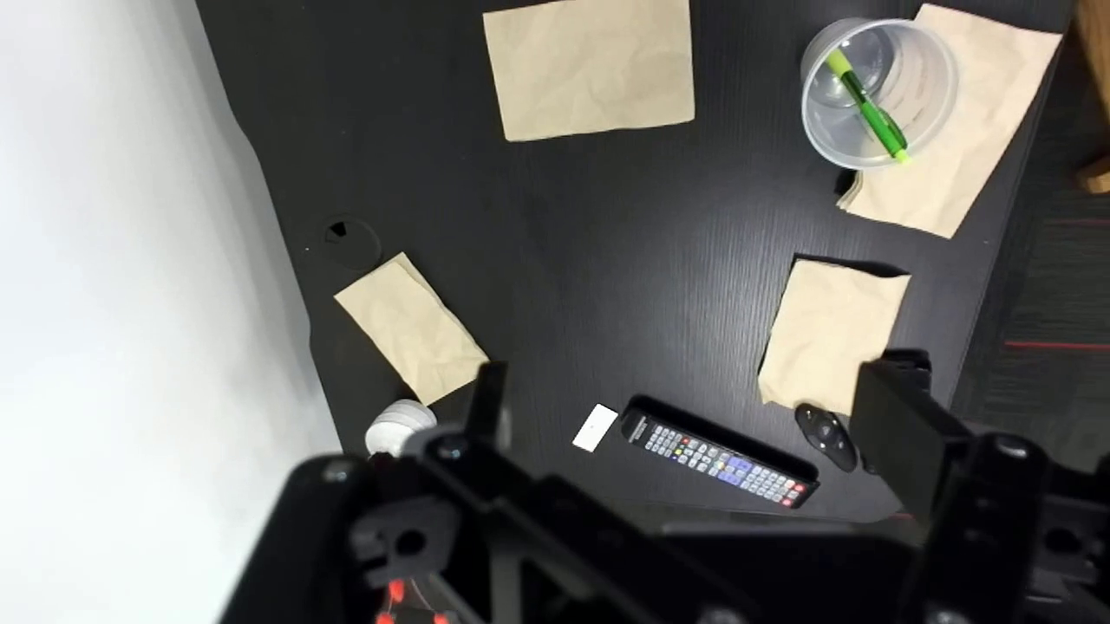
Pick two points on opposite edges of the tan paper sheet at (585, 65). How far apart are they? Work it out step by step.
True span ≈ 16.4 cm
Edges: (494, 75), (690, 54)
Span in the image = √((690 − 494)² + (75 − 54)²) = 197 px
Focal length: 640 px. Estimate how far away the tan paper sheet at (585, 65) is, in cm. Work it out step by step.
Depth = focal length × true span / span in the image = 640 × 16.4 / 197 = 53.3 cm
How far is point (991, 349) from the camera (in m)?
1.495
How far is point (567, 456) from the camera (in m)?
0.765
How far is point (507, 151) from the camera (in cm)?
57.7
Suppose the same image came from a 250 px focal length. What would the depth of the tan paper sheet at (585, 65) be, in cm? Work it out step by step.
Depth = focal length × true span / span in the image = 250 × 16.4 / 197 = 20.8 cm
